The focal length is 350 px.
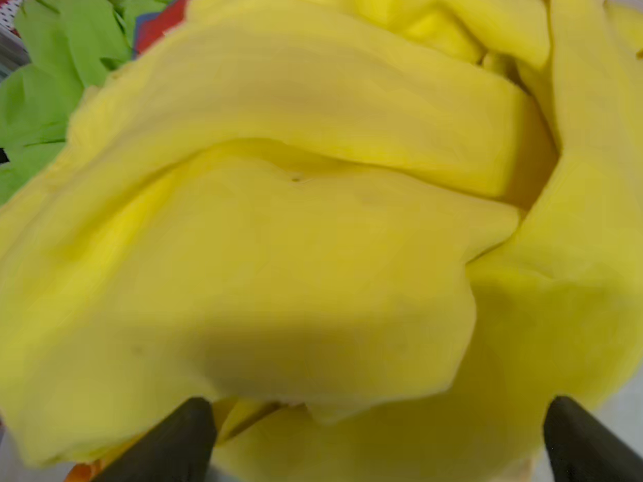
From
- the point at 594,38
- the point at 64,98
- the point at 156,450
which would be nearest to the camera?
the point at 156,450

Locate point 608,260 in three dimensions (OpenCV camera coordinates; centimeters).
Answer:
(8.5, 0.6, 9.1)

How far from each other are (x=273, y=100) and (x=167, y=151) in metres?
0.033

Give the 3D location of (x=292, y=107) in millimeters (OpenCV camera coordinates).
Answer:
(-8, -36, 100)

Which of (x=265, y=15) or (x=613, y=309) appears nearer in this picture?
(x=613, y=309)

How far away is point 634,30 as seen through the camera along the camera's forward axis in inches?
5.90

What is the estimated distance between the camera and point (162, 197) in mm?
113

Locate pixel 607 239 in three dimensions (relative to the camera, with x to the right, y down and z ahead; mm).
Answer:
(84, 0, 90)

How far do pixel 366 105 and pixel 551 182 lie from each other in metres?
0.058

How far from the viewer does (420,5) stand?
11.7cm

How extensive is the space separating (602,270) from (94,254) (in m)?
0.159

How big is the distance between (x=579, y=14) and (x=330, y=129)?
100mm

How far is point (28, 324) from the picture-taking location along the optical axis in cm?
13.6

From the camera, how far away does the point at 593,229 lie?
3.54 inches

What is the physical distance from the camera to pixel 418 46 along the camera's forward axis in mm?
113

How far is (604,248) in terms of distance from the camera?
90 millimetres

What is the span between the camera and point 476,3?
0.108m

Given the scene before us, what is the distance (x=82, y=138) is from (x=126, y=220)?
0.067 meters

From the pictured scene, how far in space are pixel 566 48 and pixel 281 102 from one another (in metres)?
0.096

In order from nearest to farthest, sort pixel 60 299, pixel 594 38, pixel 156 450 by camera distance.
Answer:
pixel 156 450 → pixel 594 38 → pixel 60 299

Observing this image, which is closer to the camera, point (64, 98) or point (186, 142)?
point (186, 142)

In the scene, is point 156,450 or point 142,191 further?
point 142,191

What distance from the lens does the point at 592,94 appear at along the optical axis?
0.098 metres
